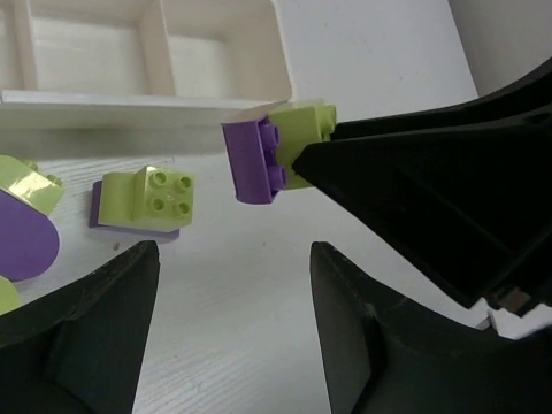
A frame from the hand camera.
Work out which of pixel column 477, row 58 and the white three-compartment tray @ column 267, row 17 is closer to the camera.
white three-compartment tray @ column 267, row 17
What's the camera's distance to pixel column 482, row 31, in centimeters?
67.0
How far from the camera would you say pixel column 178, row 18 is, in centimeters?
33.7
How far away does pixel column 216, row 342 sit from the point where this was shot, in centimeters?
33.0
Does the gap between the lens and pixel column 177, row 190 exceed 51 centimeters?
no
